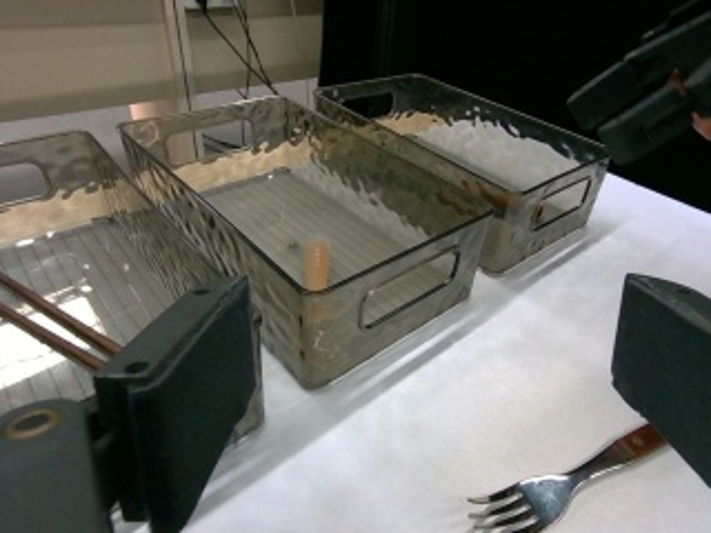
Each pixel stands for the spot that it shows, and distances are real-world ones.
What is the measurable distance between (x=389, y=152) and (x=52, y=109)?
4.413 feet

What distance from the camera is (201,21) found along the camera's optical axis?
148.5cm

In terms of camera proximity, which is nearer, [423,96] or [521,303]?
[521,303]

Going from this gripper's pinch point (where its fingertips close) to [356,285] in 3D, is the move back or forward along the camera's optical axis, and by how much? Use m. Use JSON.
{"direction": "forward", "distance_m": 0.139}

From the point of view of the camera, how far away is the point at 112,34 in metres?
1.367

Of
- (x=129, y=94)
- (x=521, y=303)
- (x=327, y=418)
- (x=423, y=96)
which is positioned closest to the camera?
(x=327, y=418)

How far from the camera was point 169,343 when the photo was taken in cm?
7.6

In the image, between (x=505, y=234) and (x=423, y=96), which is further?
(x=423, y=96)

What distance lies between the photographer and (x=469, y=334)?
328 millimetres

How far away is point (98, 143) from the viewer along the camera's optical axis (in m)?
0.359

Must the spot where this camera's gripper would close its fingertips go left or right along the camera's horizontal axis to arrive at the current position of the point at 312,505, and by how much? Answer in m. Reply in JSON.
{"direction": "left", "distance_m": 0.040}

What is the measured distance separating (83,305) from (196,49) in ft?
4.602

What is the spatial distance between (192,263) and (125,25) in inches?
54.75

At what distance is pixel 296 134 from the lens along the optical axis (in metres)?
0.474

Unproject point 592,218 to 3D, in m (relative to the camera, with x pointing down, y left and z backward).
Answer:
(-0.048, -0.237, -0.463)

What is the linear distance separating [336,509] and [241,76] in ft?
5.374

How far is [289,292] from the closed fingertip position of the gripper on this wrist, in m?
0.145

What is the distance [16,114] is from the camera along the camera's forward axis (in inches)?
52.45

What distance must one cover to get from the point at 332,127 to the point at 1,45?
1250mm

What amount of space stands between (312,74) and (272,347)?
1675 millimetres

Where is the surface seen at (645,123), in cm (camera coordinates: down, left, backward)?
(-7.1, -14.3, -22.5)

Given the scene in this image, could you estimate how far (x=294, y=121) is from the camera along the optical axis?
1.537ft

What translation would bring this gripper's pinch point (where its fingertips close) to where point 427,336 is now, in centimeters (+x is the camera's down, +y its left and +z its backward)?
(4.0, -3.0, -21.3)

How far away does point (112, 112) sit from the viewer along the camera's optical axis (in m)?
1.331

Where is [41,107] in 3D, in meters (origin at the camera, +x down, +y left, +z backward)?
(-0.424, 0.834, -1.355)

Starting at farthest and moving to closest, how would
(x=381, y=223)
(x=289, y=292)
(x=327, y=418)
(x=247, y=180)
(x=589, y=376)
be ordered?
1. (x=247, y=180)
2. (x=381, y=223)
3. (x=589, y=376)
4. (x=327, y=418)
5. (x=289, y=292)

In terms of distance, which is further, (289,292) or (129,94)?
(129,94)
